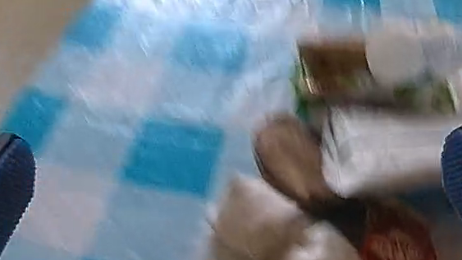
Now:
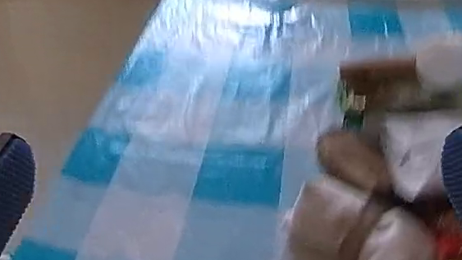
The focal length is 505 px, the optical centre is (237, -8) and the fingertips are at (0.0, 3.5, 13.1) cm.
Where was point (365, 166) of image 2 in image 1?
[299, 168]
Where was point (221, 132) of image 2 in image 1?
[163, 104]
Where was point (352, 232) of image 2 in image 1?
[278, 241]
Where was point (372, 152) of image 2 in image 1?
[310, 151]
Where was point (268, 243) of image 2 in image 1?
[190, 239]
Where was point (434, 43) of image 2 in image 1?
[394, 31]
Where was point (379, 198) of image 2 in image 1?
[306, 210]
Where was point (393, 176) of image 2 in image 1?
[329, 186]
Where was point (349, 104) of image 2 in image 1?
[305, 86]
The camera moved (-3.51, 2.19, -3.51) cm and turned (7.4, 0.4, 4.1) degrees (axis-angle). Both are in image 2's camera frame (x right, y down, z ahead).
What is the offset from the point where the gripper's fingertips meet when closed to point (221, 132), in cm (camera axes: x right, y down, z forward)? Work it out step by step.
In image 1: (163, 104)
Lens distortion: small
With the camera's turn undone = (163, 104) rotated by (-7.4, -0.4, -4.1) degrees = (167, 180)
Parallax in x = 167 − 221 = -54 px
Pixels from centre = 167 − 237 = -70 px
Depth = (focal length × move right − pixels from centre × move ahead) / parallax = (505 × (-3.51) − (-70) × (-3.51)) / (-54) = (-1772.55 − 245.7) / (-54) = -2018.25 / (-54) = 37.4 cm
Right of the camera ≈ -1.2 cm
Down from the camera ≈ 10.6 cm
Offset = (right, down, depth) − fingertips = (-1.2, 10.6, 37.4) − (0.0, 3.5, 13.1) = (-1.2, 7.1, 24.3) cm
Between the fingers? no
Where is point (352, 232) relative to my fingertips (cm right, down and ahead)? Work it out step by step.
In image 1: (278, 241)
Lens distortion: significant, but it mostly cancels in the depth
With the camera's turn undone = (278, 241) rotated by (-7.4, -0.4, -4.1) degrees = (299, 324)
Parallax in y = 324 − 232 = 92 px
Pixels from centre = 324 − (-8) = 332 px
Depth = (focal length × move down − pixels from centre × move ahead) / parallax = (505 × 2.19 − 332 × (-3.51)) / 92 = (1105.95 − (-1165.32)) / 92 = 2271.27 / 92 = 24.7 cm
Right of the camera ≈ 6.3 cm
Down from the camera ≈ 12.9 cm
Offset = (right, down, depth) − fingertips = (6.3, 12.9, 24.7) − (0.0, 3.5, 13.1) = (6.3, 9.4, 11.6) cm
Between the fingers? no
